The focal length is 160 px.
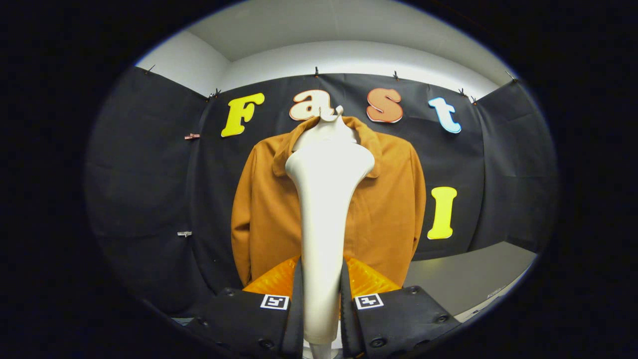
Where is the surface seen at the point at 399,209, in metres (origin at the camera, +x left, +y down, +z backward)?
(-0.149, 0.051, -0.290)

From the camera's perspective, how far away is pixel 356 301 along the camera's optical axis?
0.062 metres

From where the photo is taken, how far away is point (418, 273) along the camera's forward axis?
0.301m

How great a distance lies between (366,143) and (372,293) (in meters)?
0.293

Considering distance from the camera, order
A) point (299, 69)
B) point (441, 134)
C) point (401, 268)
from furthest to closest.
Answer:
point (299, 69)
point (441, 134)
point (401, 268)

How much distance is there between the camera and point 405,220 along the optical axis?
28.3 centimetres

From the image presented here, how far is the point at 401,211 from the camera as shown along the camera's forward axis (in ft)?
0.946

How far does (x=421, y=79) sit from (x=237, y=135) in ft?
4.156

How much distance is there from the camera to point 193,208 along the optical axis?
30.11 inches

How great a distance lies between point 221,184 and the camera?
76.0 cm

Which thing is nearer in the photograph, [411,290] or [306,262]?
[411,290]

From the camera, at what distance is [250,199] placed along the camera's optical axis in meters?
0.337

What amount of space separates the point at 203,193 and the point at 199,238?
13.08 inches

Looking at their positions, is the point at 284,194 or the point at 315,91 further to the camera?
the point at 315,91

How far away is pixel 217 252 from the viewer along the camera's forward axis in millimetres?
748

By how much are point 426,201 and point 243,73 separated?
6.888ft

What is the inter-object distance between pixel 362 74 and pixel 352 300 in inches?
44.65

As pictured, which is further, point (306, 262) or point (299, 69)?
point (299, 69)

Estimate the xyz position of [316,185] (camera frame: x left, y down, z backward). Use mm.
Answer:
(5, -1, -130)

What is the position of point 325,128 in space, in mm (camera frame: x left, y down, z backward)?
(-6, -153, -357)

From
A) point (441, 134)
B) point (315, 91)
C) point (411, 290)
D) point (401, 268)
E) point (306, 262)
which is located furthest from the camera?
point (315, 91)

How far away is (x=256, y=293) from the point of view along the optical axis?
6.5 centimetres

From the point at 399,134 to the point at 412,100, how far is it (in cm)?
28.5
